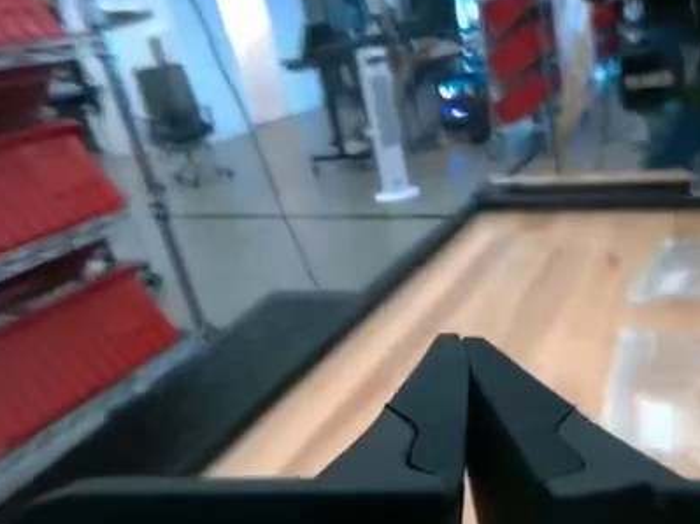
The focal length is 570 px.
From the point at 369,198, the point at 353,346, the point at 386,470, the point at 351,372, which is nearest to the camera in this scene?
the point at 386,470

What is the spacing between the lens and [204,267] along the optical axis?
2.86 metres

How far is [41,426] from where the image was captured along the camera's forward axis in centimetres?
115.0

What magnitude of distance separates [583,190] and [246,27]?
151.32 inches

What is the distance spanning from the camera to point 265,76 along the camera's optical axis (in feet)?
13.59

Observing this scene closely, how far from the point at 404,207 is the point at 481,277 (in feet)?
8.27

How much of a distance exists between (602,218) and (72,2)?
4.027 feet

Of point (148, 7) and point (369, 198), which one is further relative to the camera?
point (148, 7)

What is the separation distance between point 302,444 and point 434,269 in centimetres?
25.6

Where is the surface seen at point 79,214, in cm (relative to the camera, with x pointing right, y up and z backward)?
(-53.9, 9.5, -121.3)

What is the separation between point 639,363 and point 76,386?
1142 millimetres

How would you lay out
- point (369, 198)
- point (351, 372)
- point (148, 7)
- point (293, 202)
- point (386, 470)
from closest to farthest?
point (386, 470) < point (351, 372) < point (369, 198) < point (293, 202) < point (148, 7)

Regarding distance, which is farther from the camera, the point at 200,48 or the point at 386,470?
the point at 200,48

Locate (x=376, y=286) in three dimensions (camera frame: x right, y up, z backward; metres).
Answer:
(0.028, -0.024, -0.560)

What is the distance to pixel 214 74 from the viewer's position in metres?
4.05

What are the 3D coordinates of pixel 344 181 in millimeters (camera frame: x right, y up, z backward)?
(-22, 523, -3729)

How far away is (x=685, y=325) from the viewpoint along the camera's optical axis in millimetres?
395

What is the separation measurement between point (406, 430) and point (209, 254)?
9.896ft

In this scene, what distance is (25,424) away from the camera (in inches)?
44.70

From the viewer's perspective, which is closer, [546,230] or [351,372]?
[351,372]

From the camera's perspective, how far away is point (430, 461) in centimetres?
5.9

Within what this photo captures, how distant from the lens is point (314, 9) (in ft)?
12.63

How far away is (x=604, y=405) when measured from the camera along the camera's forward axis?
0.34 meters
